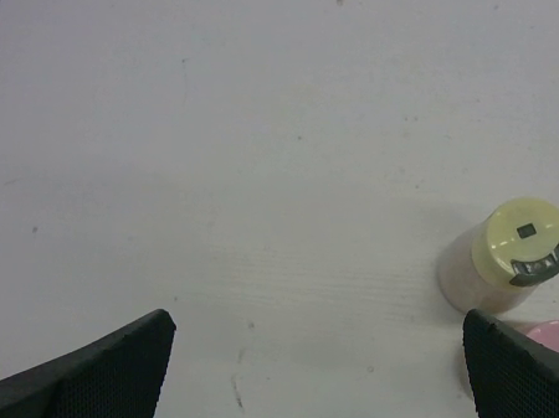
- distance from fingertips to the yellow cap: 6.1 inches
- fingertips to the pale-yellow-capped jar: 5.7 inches
